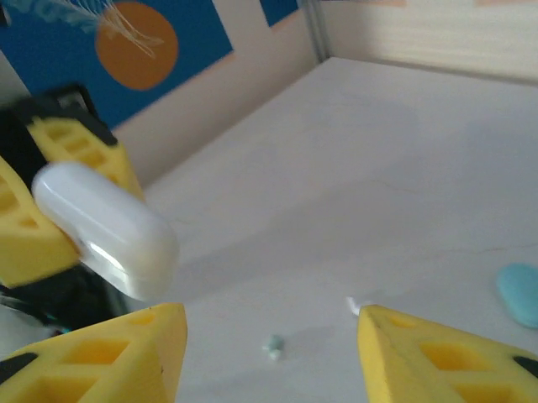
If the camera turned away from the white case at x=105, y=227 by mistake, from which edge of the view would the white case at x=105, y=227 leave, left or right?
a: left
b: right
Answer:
a
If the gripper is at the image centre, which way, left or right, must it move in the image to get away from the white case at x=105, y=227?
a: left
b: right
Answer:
b
